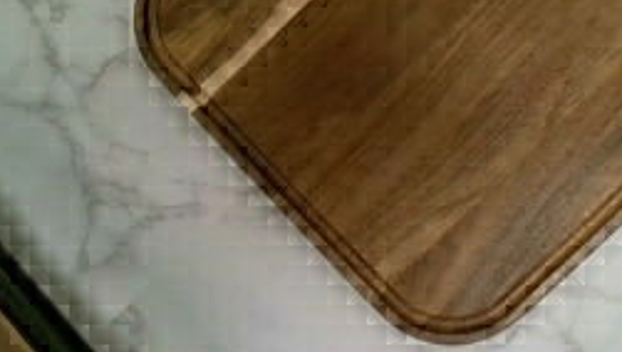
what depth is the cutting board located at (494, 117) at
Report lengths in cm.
43.8

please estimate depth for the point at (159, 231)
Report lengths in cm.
48.8

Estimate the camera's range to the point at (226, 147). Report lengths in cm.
47.4

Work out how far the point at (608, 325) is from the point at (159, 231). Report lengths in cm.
27.7

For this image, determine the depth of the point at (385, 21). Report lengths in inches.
17.8

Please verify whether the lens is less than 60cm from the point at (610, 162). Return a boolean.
true

